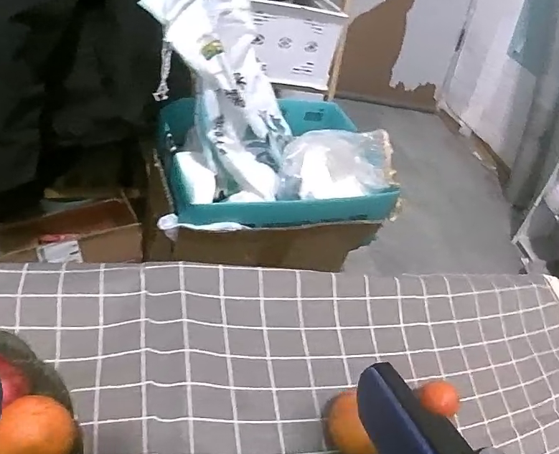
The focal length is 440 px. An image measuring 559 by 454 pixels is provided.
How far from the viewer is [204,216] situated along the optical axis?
575mm

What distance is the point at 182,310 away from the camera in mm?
397

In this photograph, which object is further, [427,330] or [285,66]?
[285,66]

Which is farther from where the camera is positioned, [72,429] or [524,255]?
[524,255]

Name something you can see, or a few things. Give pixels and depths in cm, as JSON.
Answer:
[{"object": "teal bin", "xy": [273, 214], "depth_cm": 61.0}]

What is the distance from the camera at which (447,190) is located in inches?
58.91

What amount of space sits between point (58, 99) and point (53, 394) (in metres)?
0.48

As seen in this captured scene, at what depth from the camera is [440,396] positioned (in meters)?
0.38

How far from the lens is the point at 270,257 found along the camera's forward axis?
67.7 centimetres

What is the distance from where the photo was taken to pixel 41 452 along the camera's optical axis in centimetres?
22.5

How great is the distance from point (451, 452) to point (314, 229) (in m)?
0.59

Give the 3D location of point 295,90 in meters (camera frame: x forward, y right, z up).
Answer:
(0.849, 0.039, 0.269)

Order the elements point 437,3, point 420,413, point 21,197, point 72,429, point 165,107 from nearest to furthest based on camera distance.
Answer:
point 420,413 < point 72,429 < point 165,107 < point 21,197 < point 437,3

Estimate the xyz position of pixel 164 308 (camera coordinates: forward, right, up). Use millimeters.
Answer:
(393, -105, -76)

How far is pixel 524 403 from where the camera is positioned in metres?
0.44

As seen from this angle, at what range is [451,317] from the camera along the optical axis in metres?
0.50

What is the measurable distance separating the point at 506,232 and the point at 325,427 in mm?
1298

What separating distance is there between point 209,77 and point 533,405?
0.58 meters
